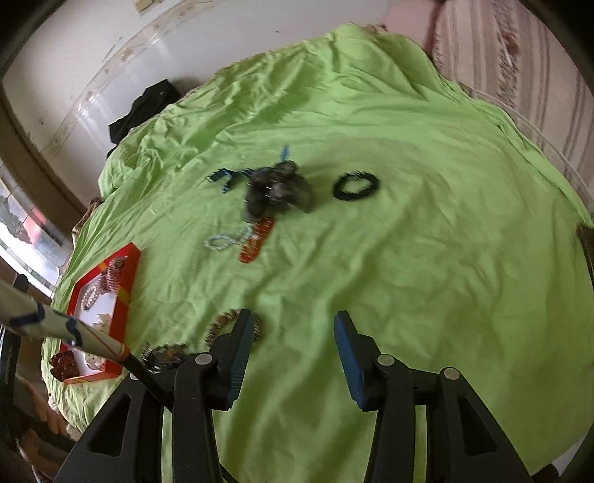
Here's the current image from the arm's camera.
- what depth is the point at <221, 272> at
- 28.0 cm
- Compute the depth of the point at <438, 108> in camera coordinates.
- 28.6 cm
- How far away does the point at <331, 121> sit from the point where this was shot?
- 39.7 cm
- How far off is the point at <215, 112> from the point at <441, 339>?
- 61.3 cm
- farther from camera: the point at <154, 274> or the point at <203, 285>?
- The point at <154, 274>
- Which is more close to camera, the point at <215, 112> or the point at <441, 339>?
- The point at <441, 339>
- Give an estimate of the distance between the point at <221, 272> and the point at <203, 285>.
- 3.0 cm
